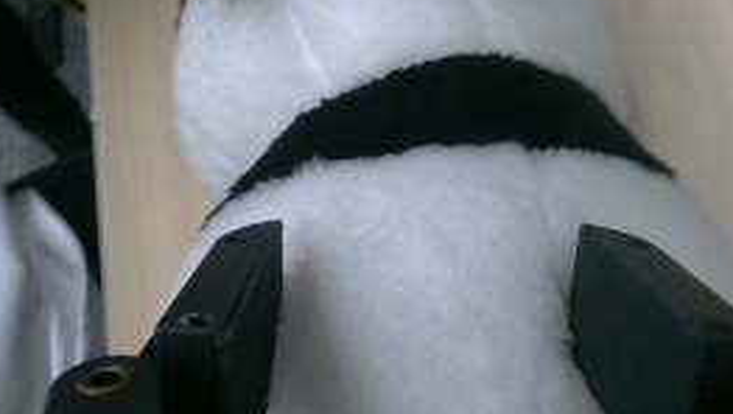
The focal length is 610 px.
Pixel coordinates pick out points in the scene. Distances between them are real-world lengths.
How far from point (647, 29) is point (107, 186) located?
0.25m

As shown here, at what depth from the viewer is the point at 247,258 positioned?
85 mm

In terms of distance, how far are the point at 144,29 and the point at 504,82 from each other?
242 mm

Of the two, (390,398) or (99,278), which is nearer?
(390,398)

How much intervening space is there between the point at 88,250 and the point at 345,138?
0.32 metres

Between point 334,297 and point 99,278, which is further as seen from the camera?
point 99,278

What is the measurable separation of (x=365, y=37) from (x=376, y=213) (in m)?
0.07

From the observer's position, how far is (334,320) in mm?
95

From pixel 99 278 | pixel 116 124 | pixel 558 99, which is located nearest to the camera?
pixel 558 99

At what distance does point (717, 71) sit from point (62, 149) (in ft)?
1.85

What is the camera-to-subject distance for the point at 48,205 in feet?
1.40

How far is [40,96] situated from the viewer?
0.53m

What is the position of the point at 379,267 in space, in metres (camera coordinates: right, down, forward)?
(0.002, 0.010, 0.098)

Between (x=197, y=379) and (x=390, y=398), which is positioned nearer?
(x=197, y=379)

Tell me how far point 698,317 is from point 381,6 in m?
0.11

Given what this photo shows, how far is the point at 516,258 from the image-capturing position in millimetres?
98

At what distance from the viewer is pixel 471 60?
0.453 feet

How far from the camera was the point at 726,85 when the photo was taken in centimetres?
22.9

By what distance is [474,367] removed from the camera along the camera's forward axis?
0.290ft

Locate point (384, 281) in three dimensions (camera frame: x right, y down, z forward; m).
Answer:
(0.003, 0.012, 0.096)

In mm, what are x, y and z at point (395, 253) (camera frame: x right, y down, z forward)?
(5, 8, 98)

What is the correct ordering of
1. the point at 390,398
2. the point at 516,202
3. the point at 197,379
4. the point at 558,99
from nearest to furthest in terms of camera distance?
the point at 197,379 → the point at 390,398 → the point at 516,202 → the point at 558,99

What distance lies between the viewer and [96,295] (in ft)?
1.22
